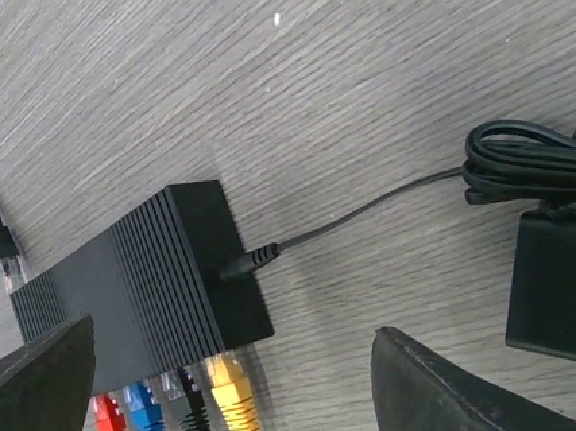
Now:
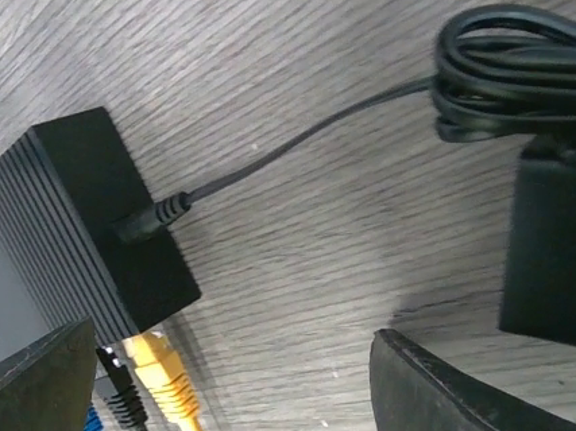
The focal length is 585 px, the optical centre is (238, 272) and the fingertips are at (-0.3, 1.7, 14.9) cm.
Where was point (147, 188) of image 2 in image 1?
[242, 245]
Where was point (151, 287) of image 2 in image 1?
[238, 318]
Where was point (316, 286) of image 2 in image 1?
[369, 327]
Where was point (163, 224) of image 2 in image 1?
[255, 267]
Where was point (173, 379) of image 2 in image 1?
[242, 399]
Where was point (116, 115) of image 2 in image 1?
[227, 187]
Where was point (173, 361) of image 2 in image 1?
[244, 385]
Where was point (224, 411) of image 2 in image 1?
out of view
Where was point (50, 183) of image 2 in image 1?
[174, 228]
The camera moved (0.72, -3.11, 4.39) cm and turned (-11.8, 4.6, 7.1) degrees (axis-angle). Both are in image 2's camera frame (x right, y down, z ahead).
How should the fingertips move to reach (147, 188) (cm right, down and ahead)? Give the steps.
In image 1: (242, 245)
Lens distortion: small
Corrected for the turn = (242, 245) rotated by (11.8, -4.6, -7.1) degrees = (183, 124)
Parallax in y = 124 - 188 = -64 px
Pixels from centre = 124 - 272 = -148 px
Depth = (focal length * move down - pixels from centre * move ahead) / parallax = (585 * (-3.11) - (-148) * 4.39) / (-64) = (-1819.35 - (-649.72)) / (-64) = -1169.63 / (-64) = 18.3 cm
Right of the camera = (x - centre x) * depth / focal length = (147 - 238) * 18.3 / 585 = -2.8 cm
Down from the camera = (y - centre y) * depth / focal length = (188 - 272) * 18.3 / 585 = -2.6 cm
From the fingertips = (right, down, depth) - fingertips = (-2.8, -2.6, 18.3) - (-0.3, 1.7, 14.9) = (-2.5, -4.3, 3.4) cm
Between the fingers? no
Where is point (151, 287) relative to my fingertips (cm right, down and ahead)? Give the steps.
In image 1: (238, 318)
Lens distortion: small
Corrected for the turn = (238, 318) rotated by (11.8, -4.6, -7.1) degrees = (189, 200)
Parallax in y = 200 - 287 = -87 px
Pixels from centre = 200 - 272 = -72 px
Depth = (focal length * move down - pixels from centre * move ahead) / parallax = (585 * (-3.11) - (-72) * 4.39) / (-87) = (-1819.35 - (-316.08)) / (-87) = -1503.27 / (-87) = 17.3 cm
Right of the camera = (x - centre x) * depth / focal length = (151 - 238) * 17.3 / 585 = -2.6 cm
Down from the camera = (y - centre y) * depth / focal length = (287 - 272) * 17.3 / 585 = 0.4 cm
From the fingertips = (right, down, depth) - fingertips = (-2.6, 0.4, 17.3) - (-0.3, 1.7, 14.9) = (-2.3, -1.3, 2.4) cm
Between the fingers? no
